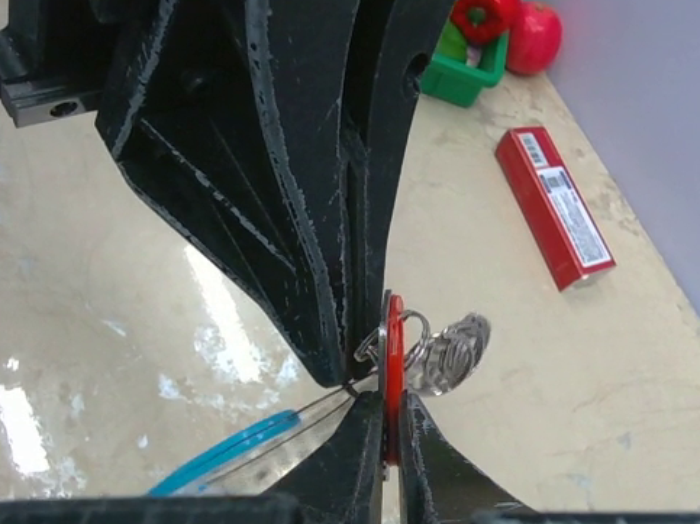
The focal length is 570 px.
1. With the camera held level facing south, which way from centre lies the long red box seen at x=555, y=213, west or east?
west
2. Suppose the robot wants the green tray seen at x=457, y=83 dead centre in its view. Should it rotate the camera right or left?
right
